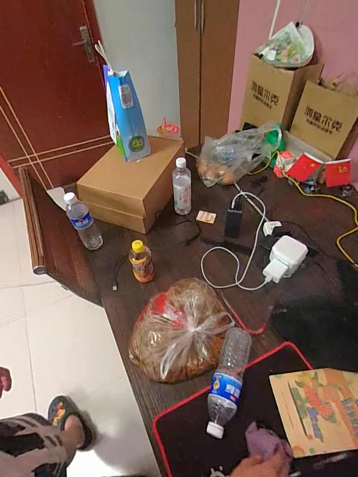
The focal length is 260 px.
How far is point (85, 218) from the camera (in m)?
0.792
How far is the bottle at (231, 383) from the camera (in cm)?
58.8
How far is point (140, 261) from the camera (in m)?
0.730
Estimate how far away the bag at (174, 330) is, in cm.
67.2
